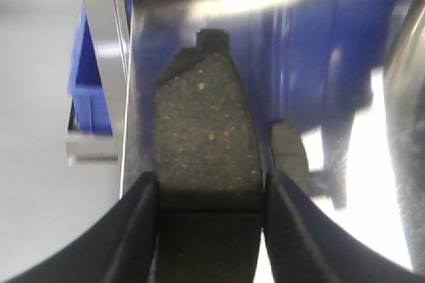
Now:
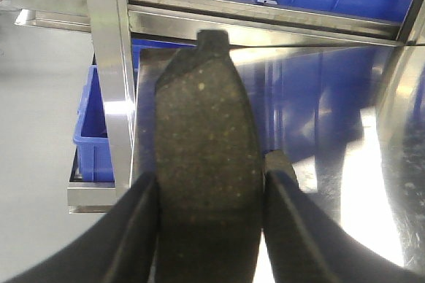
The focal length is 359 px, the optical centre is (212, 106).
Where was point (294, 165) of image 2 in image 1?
[301, 137]
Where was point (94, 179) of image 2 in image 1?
[92, 129]
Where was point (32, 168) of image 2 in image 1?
[31, 112]
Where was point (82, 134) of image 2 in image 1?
[77, 82]
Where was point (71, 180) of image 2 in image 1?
[69, 130]
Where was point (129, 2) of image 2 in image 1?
out of view
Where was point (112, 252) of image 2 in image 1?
on the gripper
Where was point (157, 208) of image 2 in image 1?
on the gripper
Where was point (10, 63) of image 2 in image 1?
[1, 0]
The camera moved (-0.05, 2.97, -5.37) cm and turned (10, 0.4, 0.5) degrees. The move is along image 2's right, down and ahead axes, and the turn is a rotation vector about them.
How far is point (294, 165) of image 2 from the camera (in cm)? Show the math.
In image 1: (301, 137)
Lens distortion: small
With the camera's turn undone = (301, 137) rotated by (-10, -0.4, -0.5) degrees = (302, 201)
Shift in y = 201 - 165 = 36 px
Pixels from centre = 201 - 106 = 95 px
Depth = (focal length · move down - pixels from centre · move ahead) / shift = (359 · 2.97 - 95 · (-5.37)) / 36 = (1066.23 - (-510.15)) / 36 = 1576.38 / 36 = 43.8 cm
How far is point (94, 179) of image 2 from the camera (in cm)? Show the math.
In image 1: (92, 129)
Lens distortion: small
With the camera's turn undone = (92, 129) rotated by (-10, -0.4, -0.5) degrees = (86, 195)
Shift in y = 195 - 179 = 16 px
Pixels from centre = 195 - 106 = 89 px
Depth = (focal length · move down - pixels from centre · move ahead) / shift = (359 · 2.97 - 89 · (-5.37)) / 16 = (1066.23 - (-477.93)) / 16 = 1544.16 / 16 = 96.5 cm
